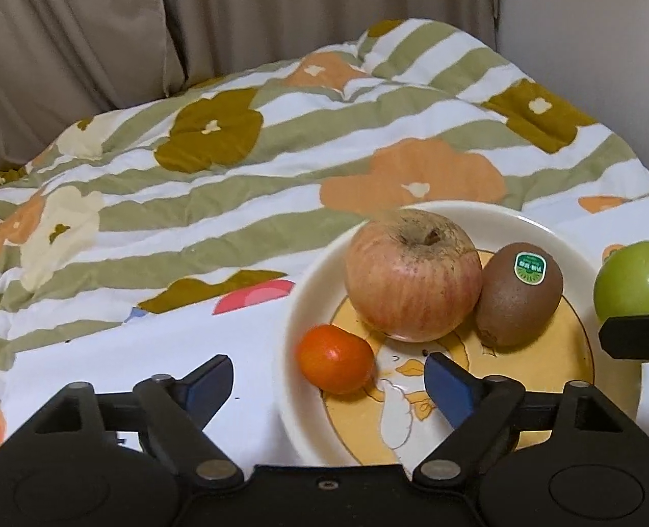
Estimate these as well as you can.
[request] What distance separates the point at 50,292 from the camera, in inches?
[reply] It's about 22.5 inches away.
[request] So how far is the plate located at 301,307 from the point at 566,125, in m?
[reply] I'd say 0.661 metres.
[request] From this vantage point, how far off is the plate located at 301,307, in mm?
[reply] That's 207 millimetres.
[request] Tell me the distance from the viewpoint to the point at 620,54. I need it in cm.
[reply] Somewhere near 59.4 centimetres.
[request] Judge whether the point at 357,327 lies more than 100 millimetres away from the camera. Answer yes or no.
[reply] Yes
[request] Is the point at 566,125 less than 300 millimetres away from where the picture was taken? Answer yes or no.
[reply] No
